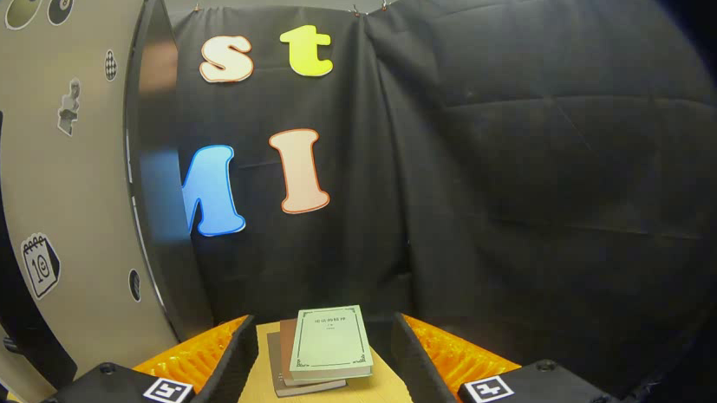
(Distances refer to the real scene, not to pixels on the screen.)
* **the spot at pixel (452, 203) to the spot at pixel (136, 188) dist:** 772 mm.
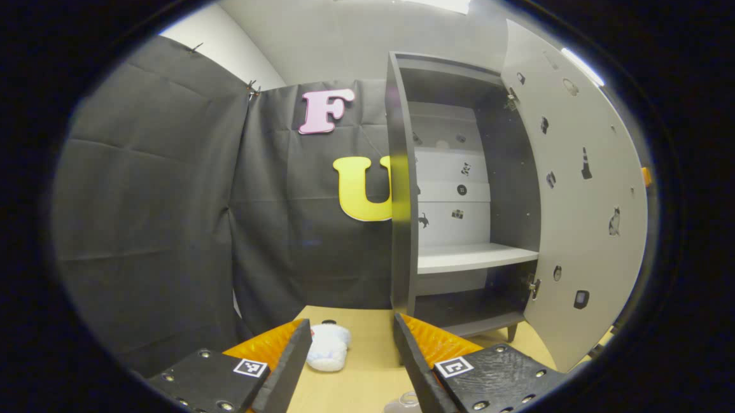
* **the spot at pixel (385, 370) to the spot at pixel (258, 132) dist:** 1309 mm.
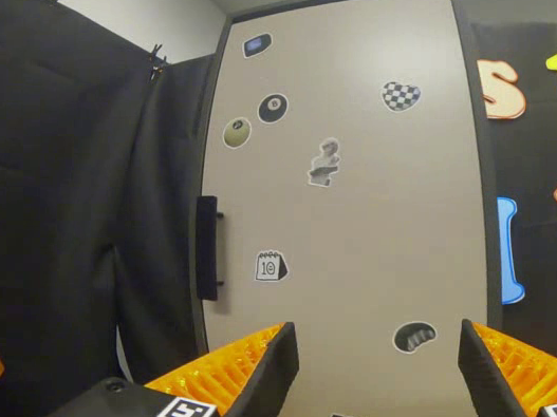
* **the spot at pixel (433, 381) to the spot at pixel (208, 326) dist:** 272 mm.
